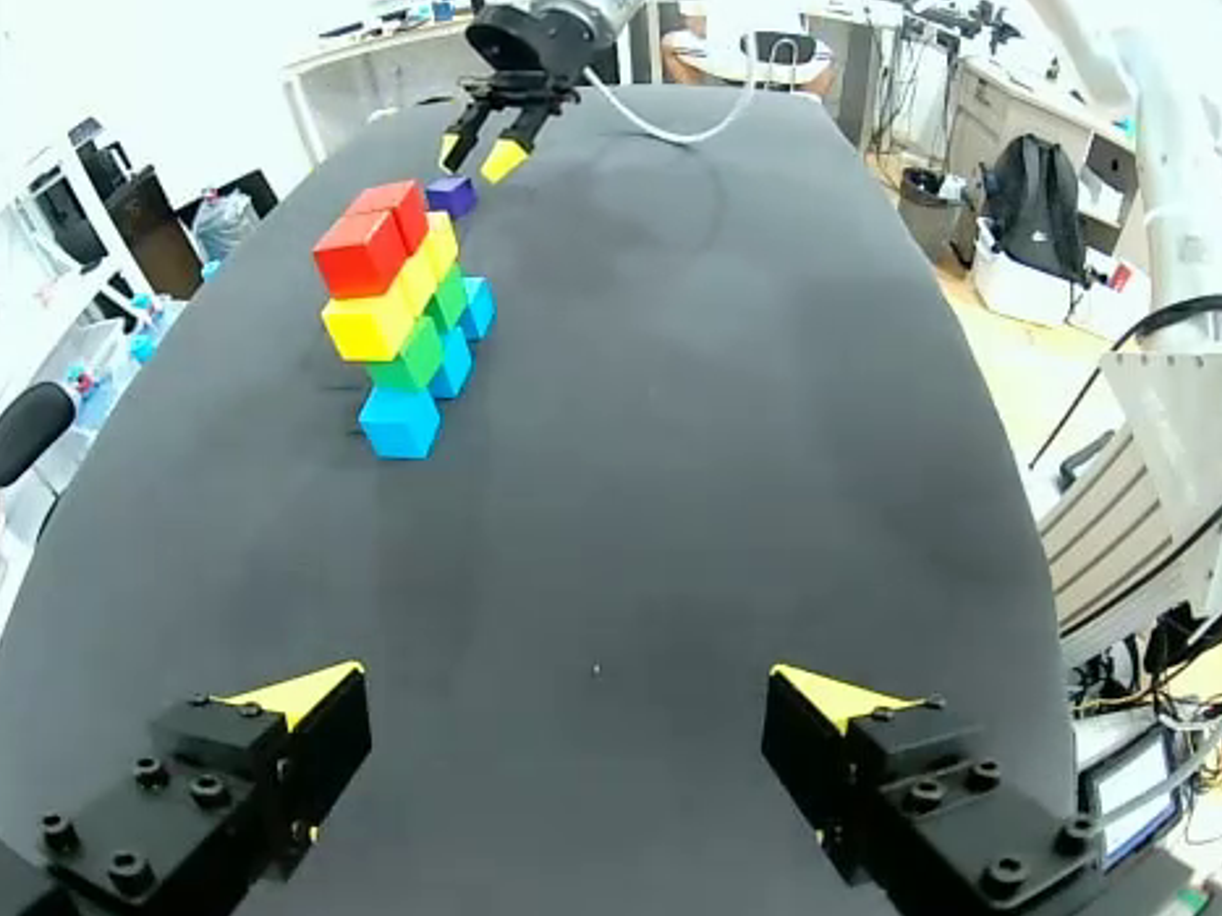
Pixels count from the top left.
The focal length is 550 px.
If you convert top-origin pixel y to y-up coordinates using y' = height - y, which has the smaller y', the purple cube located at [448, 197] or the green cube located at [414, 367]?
The green cube

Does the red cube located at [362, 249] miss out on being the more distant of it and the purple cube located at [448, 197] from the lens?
Yes

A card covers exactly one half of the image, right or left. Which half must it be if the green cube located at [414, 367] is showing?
Right

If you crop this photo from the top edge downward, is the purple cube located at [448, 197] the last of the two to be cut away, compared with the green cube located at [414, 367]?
No

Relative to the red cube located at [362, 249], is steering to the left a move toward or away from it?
Toward

